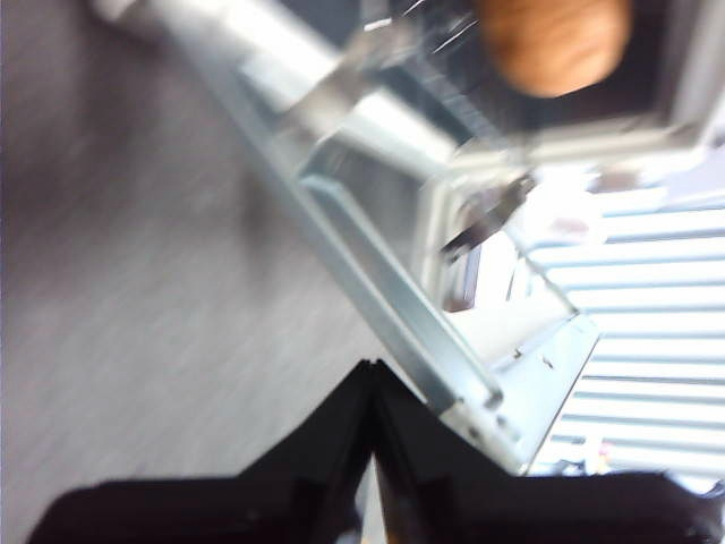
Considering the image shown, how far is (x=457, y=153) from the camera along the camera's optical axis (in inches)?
14.68

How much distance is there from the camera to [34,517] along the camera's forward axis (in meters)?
0.15

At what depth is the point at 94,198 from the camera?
17.5cm

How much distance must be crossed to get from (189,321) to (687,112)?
28.7 centimetres

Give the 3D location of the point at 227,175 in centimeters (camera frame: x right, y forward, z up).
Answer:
(-6.5, 23.2, 4.4)

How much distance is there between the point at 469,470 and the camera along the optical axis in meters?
0.08

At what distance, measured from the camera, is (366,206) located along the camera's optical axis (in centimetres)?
34.7

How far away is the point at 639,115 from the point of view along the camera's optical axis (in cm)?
32.2

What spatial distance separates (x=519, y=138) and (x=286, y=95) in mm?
198

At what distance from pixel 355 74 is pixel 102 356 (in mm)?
151

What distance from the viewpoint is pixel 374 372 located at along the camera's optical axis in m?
0.12

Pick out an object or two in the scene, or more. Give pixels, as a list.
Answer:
- potato [555, 39]

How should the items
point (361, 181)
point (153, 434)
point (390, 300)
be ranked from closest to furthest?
point (390, 300) → point (153, 434) → point (361, 181)

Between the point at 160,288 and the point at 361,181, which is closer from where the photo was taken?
the point at 160,288

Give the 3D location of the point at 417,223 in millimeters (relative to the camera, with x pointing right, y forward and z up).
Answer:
(38, 424, 41)

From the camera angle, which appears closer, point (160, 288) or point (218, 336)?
point (160, 288)

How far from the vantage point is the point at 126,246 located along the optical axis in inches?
7.31

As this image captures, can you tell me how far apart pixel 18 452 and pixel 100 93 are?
11.8 centimetres
